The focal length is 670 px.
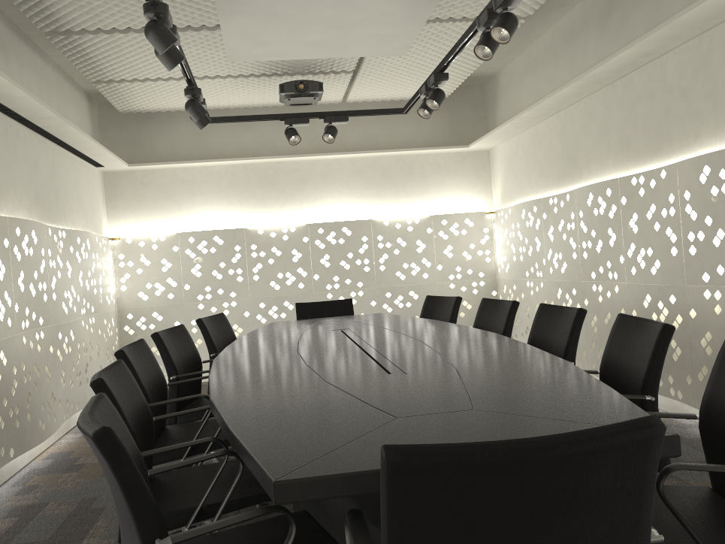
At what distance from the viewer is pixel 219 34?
4.14m

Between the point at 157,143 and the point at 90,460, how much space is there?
3.33 metres

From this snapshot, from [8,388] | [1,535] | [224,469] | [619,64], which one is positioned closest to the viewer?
[224,469]

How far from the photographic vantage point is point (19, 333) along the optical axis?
3.72 m

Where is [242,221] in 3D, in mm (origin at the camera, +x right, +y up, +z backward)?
(-1140, 481, -6298)

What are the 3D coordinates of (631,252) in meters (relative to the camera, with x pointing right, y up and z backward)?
(1.68, 0.12, -4.17)

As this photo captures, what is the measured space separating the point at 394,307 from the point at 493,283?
3.28ft

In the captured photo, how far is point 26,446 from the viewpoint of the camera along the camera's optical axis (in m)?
3.67

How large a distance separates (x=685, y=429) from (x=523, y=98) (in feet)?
10.4

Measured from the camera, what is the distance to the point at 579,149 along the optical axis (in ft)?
15.6

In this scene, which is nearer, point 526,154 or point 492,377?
point 492,377

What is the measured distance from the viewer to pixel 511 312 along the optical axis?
3.40 meters

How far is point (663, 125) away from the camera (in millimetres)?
3738

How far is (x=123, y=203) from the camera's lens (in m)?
6.15

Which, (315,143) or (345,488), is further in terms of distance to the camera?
(315,143)

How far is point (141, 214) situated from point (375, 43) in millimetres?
3476

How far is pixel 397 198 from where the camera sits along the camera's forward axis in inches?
256

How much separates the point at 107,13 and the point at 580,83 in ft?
9.31

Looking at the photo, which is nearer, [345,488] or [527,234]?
[345,488]

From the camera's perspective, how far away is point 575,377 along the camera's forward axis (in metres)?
1.81

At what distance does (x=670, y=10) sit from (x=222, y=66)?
2.93 meters

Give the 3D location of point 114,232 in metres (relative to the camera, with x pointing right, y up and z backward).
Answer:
(-2.30, 0.37, -6.14)

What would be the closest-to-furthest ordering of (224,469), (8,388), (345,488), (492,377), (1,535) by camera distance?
1. (345,488)
2. (492,377)
3. (224,469)
4. (1,535)
5. (8,388)
